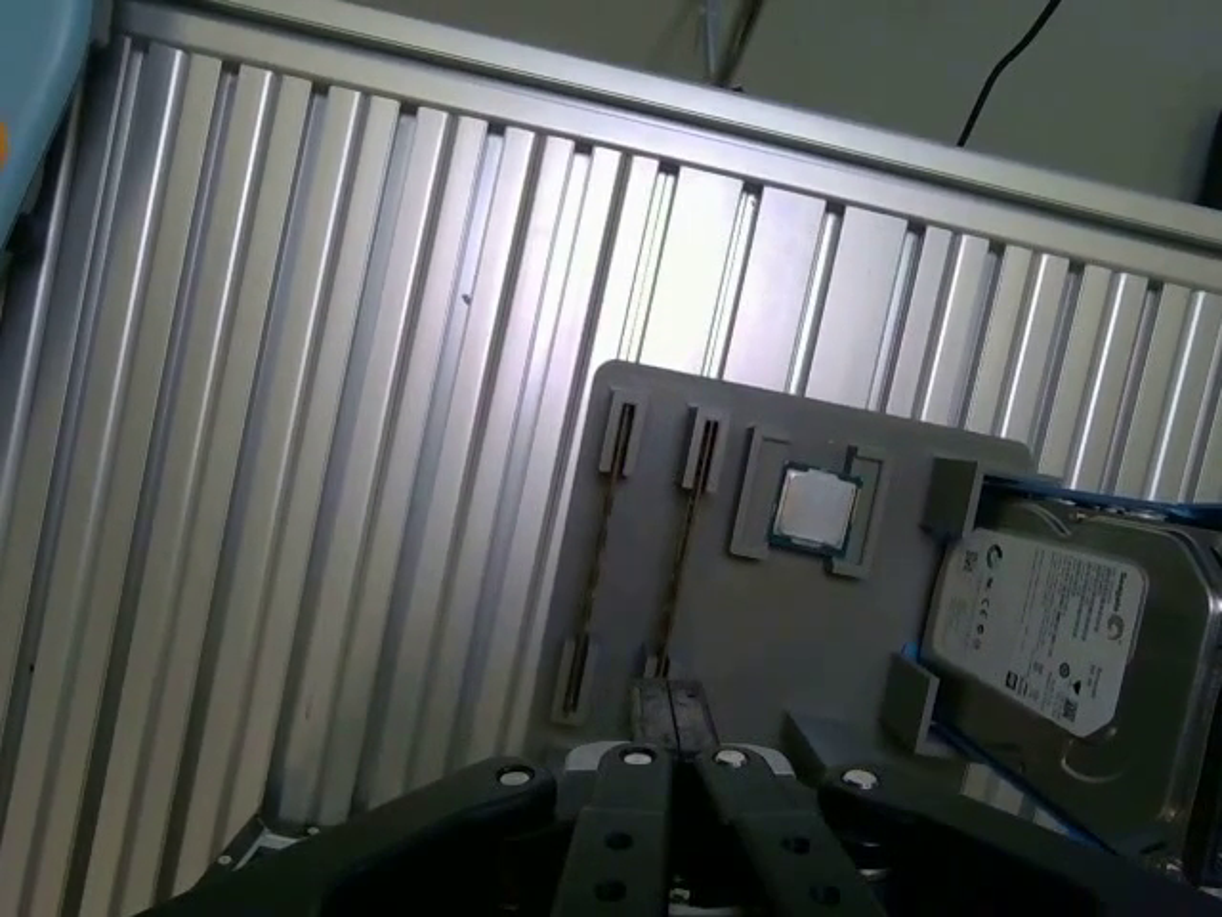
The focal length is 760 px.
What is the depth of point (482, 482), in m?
0.34
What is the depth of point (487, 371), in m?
0.34
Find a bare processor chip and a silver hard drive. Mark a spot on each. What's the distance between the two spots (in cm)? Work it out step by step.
Bare processor chip: pixel (818, 505), depth ≈ 33.0 cm
Silver hard drive: pixel (1039, 629), depth ≈ 26.8 cm
Difference in the image plane ≈ 7.5 cm
Depth difference = 33.0 - 26.8 = 6.2 cm
Distance = √(difference in the image plane² + depth difference²) = √(7.5² + 6.2²) = 9.7 cm
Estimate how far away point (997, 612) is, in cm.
29.3
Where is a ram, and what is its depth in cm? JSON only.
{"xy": [676, 564], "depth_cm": 33.8}
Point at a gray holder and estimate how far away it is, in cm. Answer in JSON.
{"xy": [802, 629], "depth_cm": 34.4}
